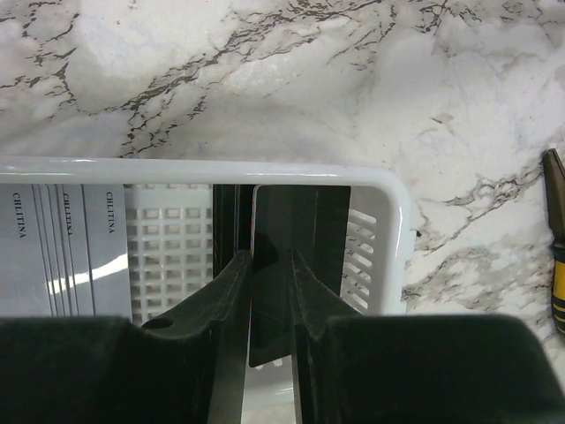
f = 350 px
<question>Estimate the camera's range to the surface at (83, 96). (Unit: mm) Answer in JSON.</question>
<answer>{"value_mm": 145}</answer>
<question>From where this photo was taken, how far away is the surface at (501, 261) in mm? Answer in JSON.</question>
<answer>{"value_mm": 231}</answer>
<question>Say the depth of the surface at (426, 276). (Unit: mm) Answer in JSON.</question>
<answer>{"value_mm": 216}</answer>
